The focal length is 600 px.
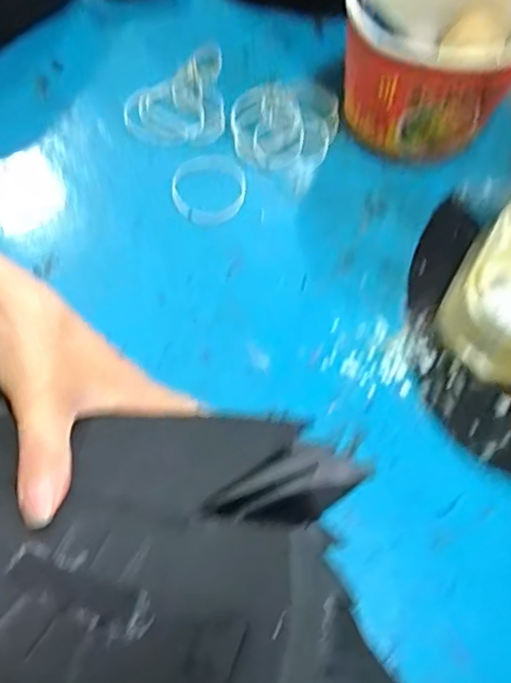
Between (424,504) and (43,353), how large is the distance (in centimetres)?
21.9

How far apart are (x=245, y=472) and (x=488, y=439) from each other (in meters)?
0.182

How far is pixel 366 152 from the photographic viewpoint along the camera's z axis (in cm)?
47.5

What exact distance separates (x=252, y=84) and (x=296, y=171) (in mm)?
91

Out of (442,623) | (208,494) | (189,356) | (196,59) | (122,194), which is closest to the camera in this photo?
(208,494)

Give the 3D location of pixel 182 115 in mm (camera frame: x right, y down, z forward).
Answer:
(-57, -167, 478)

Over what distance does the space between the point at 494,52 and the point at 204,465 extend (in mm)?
317

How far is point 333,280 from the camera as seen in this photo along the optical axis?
1.349 ft

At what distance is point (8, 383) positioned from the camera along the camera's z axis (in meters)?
0.237

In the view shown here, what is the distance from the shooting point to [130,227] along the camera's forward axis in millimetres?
420

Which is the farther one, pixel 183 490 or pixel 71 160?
pixel 71 160

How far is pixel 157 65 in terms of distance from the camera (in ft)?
1.665

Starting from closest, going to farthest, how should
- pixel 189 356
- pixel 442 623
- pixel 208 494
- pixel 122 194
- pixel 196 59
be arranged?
1. pixel 208 494
2. pixel 442 623
3. pixel 189 356
4. pixel 122 194
5. pixel 196 59

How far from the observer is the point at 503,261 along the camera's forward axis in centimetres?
38.5

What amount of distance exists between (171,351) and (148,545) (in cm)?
18.0

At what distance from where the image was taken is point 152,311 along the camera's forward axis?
383 mm

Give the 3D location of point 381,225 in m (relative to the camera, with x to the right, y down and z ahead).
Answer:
(0.084, -0.076, 0.437)

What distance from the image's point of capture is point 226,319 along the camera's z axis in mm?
385

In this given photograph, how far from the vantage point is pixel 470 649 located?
0.971ft

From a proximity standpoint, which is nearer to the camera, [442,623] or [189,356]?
[442,623]

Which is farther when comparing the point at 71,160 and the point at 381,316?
the point at 71,160

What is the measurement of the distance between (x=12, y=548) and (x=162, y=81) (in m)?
0.403

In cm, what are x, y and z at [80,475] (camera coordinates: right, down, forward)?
(-6.9, 5.2, 22.4)
